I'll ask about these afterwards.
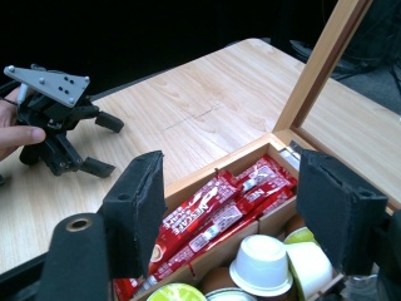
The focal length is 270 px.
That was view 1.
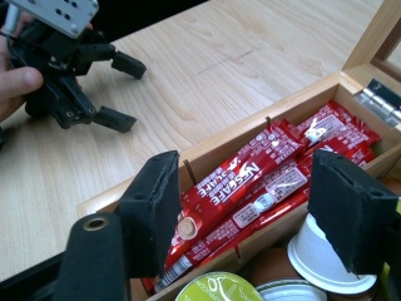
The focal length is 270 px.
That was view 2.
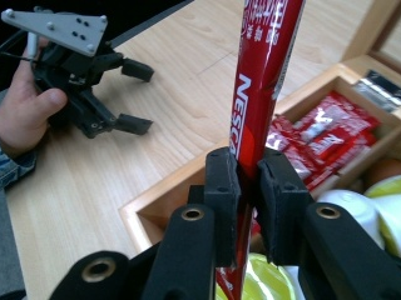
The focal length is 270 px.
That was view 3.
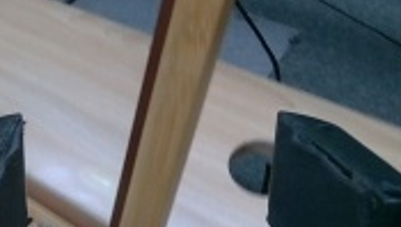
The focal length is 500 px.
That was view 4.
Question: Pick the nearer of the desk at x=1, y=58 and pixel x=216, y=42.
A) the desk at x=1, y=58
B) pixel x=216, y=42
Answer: B)

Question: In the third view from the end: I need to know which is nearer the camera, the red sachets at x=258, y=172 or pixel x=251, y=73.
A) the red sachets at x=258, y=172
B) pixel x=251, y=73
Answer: A)

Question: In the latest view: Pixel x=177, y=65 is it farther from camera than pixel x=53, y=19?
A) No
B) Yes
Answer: A)

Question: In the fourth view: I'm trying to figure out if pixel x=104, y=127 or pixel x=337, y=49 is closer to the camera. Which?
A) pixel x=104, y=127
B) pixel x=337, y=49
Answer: A)

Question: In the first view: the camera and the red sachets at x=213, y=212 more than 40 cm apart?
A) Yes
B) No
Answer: B)

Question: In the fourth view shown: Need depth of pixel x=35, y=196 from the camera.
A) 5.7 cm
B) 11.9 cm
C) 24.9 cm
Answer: C)

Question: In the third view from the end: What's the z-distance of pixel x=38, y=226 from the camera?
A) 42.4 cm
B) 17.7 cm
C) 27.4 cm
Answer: C)

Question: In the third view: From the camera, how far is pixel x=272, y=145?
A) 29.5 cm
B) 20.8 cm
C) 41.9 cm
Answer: B)

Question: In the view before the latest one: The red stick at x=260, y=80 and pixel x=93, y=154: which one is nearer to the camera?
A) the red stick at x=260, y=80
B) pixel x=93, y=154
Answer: A)

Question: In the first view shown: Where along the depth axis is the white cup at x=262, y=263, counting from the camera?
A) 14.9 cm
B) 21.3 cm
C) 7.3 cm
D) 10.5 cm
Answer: B)

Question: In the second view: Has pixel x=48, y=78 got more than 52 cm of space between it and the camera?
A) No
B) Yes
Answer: A)

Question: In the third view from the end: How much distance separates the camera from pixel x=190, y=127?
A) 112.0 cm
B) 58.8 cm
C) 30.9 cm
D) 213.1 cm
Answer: C)

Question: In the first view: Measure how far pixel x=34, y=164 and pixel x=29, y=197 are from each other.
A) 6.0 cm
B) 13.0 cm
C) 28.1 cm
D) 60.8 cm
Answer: A)

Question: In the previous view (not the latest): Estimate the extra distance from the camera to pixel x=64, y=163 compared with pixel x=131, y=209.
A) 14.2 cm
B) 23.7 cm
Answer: A)

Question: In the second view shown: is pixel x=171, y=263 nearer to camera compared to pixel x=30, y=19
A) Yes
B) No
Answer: A)

